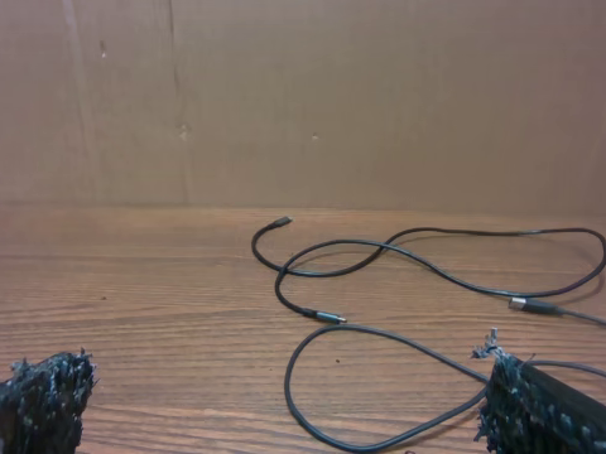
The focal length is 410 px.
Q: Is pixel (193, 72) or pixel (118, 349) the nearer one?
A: Pixel (118, 349)
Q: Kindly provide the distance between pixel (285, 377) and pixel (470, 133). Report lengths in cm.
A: 44.3 centimeters
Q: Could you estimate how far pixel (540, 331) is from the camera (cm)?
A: 38.8 centimeters
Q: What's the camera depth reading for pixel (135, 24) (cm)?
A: 53.4 centimeters
